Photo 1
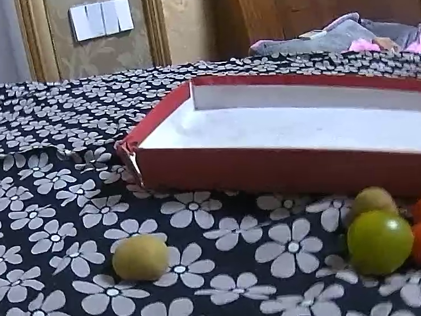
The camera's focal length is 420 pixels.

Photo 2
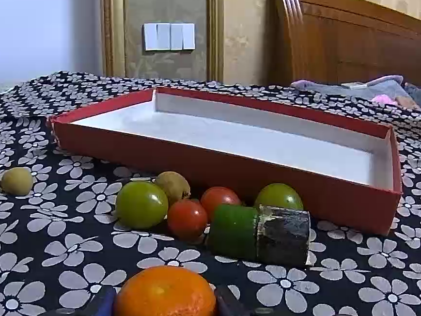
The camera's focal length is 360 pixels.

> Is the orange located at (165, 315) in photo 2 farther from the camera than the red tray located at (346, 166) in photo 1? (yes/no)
no
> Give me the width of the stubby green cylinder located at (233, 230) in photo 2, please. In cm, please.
3
